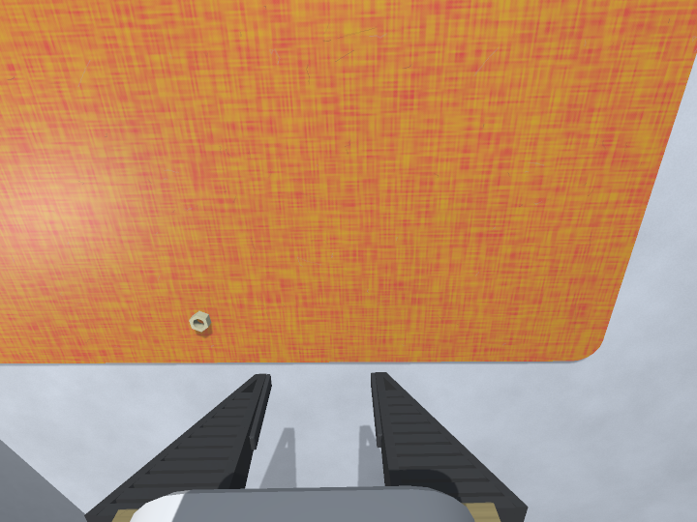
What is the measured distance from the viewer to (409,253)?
18.9cm

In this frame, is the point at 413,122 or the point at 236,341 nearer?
the point at 413,122

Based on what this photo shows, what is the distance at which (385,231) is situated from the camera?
0.18 metres

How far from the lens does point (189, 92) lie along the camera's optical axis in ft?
0.52

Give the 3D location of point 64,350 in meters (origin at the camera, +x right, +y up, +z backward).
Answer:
(-0.172, -0.054, -0.220)

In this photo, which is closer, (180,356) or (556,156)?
(556,156)

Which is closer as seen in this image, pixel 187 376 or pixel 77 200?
pixel 77 200

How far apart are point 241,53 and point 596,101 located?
6.04 inches

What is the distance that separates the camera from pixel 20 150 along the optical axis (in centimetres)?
17.1

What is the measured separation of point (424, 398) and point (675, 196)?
0.17 metres

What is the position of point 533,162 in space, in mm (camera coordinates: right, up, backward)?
(86, 46, -168)

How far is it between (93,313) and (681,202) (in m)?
0.32

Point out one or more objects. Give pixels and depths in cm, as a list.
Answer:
- nut (198, 325): 20.7 cm

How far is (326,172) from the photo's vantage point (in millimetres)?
172

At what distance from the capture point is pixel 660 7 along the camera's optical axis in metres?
0.14

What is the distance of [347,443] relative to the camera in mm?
252

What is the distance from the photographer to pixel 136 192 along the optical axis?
0.586 feet

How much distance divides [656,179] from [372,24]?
0.15 metres
